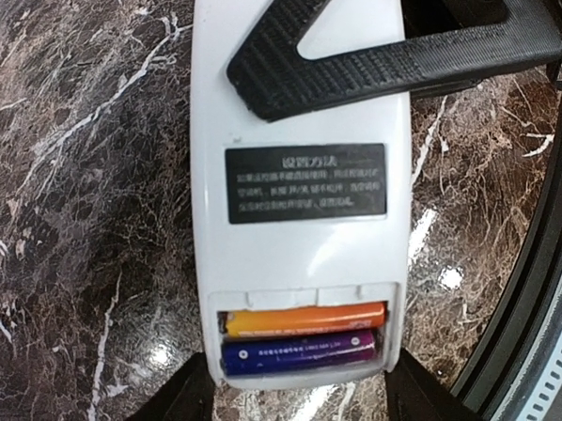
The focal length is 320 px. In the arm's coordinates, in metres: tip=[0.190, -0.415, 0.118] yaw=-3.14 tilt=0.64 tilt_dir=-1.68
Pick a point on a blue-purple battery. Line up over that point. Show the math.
Blue-purple battery: pixel (316, 350)
Going straight down, the gripper lands at: (300, 367)
Offset right in the picture ≈ 0.003 m
Offset up in the picture ≈ 0.010 m
Picture right, in the arm's axes = (cos(yaw), sin(yaw)) = (cos(-3.14), sin(-3.14)) = (-1.000, -0.002)
Picture up, in the arm's axes = (-sin(yaw), cos(yaw)) = (0.002, -1.000)
Move = offset right · picture right + offset up · picture up = 0.003 · (-1.000, -0.002) + 0.010 · (0.002, -1.000) = (-0.003, -0.010) m
Goal = tip + move = (0.190, -0.415) + (-0.003, -0.010) = (0.187, -0.425) m
Distance to move = √((-0.003)² + (-0.010)²) = 0.010 m
Lined up before the move (within 0.02 m)? 0.010 < 0.02, so yes
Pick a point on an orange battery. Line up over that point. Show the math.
Orange battery: pixel (310, 319)
Going straight down, the gripper lands at: (300, 367)
Offset right in the picture ≈ 0.001 m
Offset up in the picture ≈ 0.019 m
Picture right, in the arm's axes = (cos(yaw), sin(yaw)) = (cos(-3.14), sin(-3.14)) = (-1.000, -0.002)
Picture up, in the arm's axes = (-sin(yaw), cos(yaw)) = (0.002, -1.000)
Move = offset right · picture right + offset up · picture up = 0.001 · (-1.000, -0.002) + 0.019 · (0.002, -1.000) = (-0.001, -0.019) m
Goal = tip + move = (0.190, -0.415) + (-0.001, -0.019) = (0.189, -0.434) m
Distance to move = √((-0.001)² + (-0.019)²) = 0.019 m
Lined up before the move (within 0.02 m)? 0.019 < 0.02, so yes
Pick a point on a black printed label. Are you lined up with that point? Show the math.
Black printed label: pixel (276, 183)
Going straight down, the gripper lands at: (300, 367)
Offset right in the picture ≈ -0.008 m
Offset up in the picture ≈ 0.051 m
Picture right, in the arm's axes = (cos(yaw), sin(yaw)) = (cos(-3.14), sin(-3.14)) = (-1.000, -0.002)
Picture up, in the arm's axes = (-sin(yaw), cos(yaw)) = (0.002, -1.000)
Move = offset right · picture right + offset up · picture up = -0.008 · (-1.000, -0.002) + 0.051 · (0.002, -1.000) = (0.008, -0.051) m
Goal = tip + move = (0.190, -0.415) + (0.008, -0.051) = (0.198, -0.466) m
Distance to move = √(0.008² + (-0.051)²) = 0.052 m
Lined up (within 0.02 m)? 0.052 ≥ 0.02, so no
